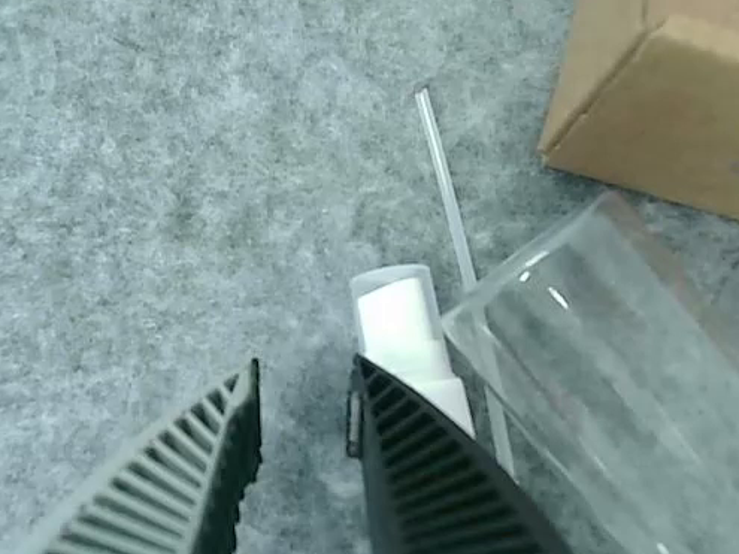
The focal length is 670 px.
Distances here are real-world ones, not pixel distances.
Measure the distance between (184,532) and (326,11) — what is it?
12.5 centimetres

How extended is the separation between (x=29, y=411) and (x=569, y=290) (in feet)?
0.39

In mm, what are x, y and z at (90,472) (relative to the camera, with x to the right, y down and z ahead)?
(-57, 40, 134)

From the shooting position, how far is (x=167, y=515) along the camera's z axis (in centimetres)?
8.7

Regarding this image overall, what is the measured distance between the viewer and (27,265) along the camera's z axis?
145mm

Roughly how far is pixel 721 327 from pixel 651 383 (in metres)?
0.02

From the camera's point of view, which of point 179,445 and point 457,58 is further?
point 457,58

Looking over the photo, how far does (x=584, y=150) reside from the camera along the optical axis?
0.14 m

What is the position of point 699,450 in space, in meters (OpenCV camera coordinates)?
(0.067, 0.035, 0.140)

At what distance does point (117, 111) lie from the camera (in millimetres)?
155

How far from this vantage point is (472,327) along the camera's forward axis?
14.4cm

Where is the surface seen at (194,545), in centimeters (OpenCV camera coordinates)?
(-2.2, 3.4, 8.3)

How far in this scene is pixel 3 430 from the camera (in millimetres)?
135

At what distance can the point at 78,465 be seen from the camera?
134 millimetres

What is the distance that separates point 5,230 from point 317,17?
3.42 inches

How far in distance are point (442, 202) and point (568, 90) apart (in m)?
0.03

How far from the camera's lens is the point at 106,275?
0.475ft

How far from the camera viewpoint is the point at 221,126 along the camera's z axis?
15.5cm

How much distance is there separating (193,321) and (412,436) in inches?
2.36
